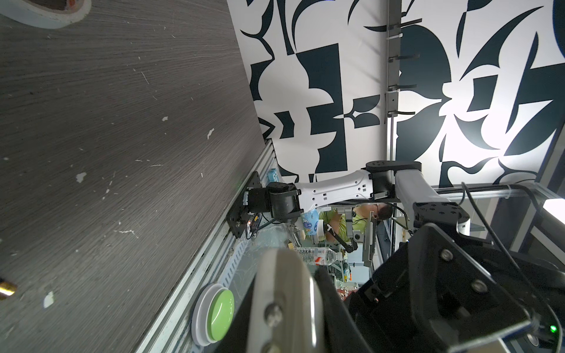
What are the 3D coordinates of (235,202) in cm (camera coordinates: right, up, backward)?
(-13.3, -7.8, -48.9)

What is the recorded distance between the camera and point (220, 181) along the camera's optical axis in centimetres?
44.3

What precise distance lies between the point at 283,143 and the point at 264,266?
0.734 m

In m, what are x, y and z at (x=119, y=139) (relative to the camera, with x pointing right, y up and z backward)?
(-0.212, 0.034, -0.245)

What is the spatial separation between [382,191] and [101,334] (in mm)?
525

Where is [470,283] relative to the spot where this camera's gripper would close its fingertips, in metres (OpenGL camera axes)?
(0.116, -0.018, -0.031)

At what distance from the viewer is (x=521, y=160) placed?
2.175 ft

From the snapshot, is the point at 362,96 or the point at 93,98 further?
the point at 362,96

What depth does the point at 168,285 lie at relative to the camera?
0.965ft

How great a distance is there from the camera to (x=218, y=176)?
0.438 metres

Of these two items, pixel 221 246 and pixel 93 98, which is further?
pixel 221 246

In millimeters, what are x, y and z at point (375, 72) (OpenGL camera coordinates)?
(269, 283, -622)

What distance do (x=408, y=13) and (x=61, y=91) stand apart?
28.76 inches

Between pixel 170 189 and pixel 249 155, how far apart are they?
30.4 cm

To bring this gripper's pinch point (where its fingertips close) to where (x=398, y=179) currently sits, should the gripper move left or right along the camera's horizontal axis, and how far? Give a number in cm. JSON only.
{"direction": "right", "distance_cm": 24.9}

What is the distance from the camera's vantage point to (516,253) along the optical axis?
0.698ft

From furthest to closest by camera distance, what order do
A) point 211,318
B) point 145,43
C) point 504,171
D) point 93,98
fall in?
point 504,171, point 211,318, point 145,43, point 93,98

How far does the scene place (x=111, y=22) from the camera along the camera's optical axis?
0.249 meters

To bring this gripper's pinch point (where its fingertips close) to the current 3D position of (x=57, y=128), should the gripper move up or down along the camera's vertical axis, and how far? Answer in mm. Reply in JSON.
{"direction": "up", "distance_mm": 88}

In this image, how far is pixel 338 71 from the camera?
63.8cm

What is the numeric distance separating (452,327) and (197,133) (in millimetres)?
411

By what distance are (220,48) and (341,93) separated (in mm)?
391

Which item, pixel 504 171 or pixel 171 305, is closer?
pixel 171 305

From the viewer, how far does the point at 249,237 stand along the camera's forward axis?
1.683 feet

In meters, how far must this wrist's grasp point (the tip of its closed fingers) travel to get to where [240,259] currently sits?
0.440

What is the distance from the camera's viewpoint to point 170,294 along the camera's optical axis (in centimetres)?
29.8

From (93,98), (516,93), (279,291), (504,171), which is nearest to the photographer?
(279,291)
